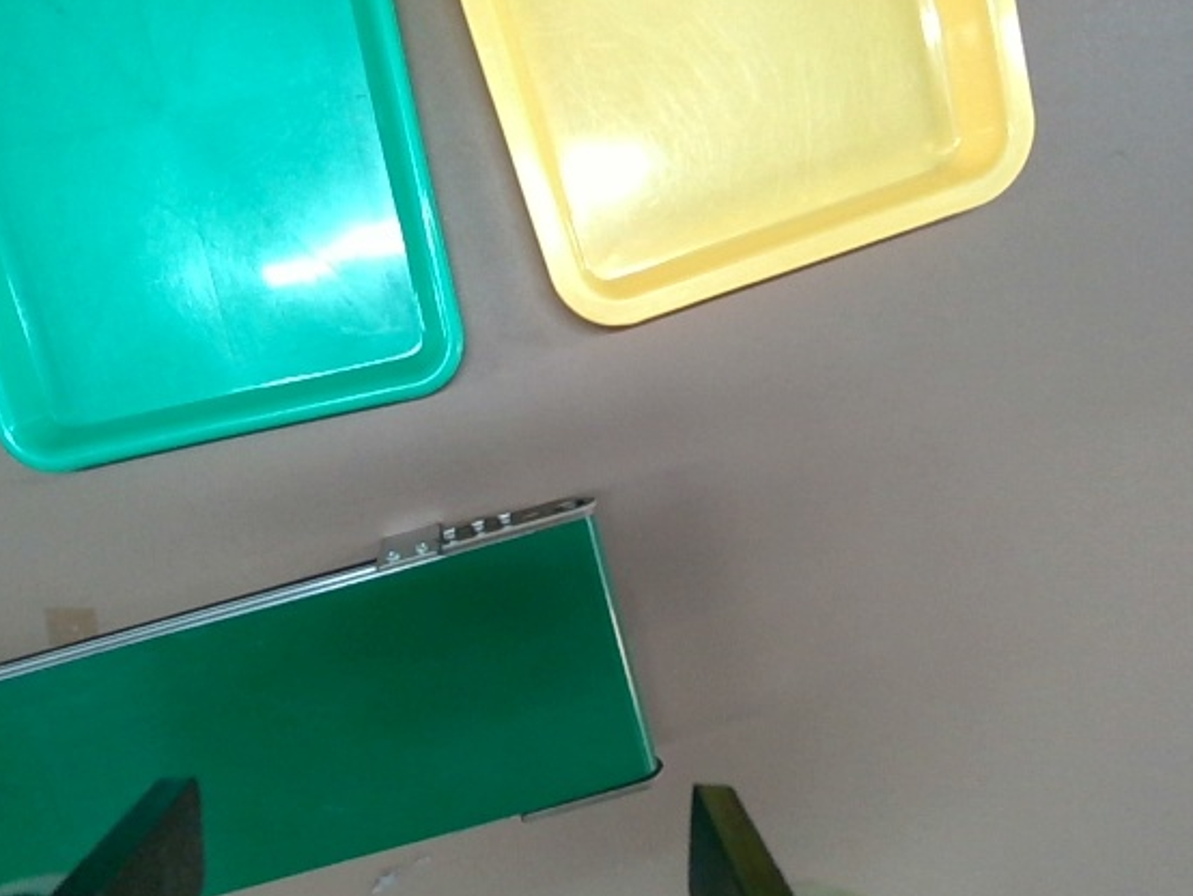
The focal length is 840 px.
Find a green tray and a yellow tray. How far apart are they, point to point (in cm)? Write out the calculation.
Green tray: at (171, 173), depth ≈ 43.8 cm
Yellow tray: at (716, 136), depth ≈ 44.8 cm
Difference in the image plane ≈ 29.1 cm
Depth difference = 44.8 - 43.8 = 1.0 cm
Total distance = √(difference in the image plane² + depth difference²) = √(29.1² + 1.0²) = 29.1 cm
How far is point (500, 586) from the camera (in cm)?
42.2
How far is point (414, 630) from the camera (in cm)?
42.3
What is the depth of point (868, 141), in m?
0.453
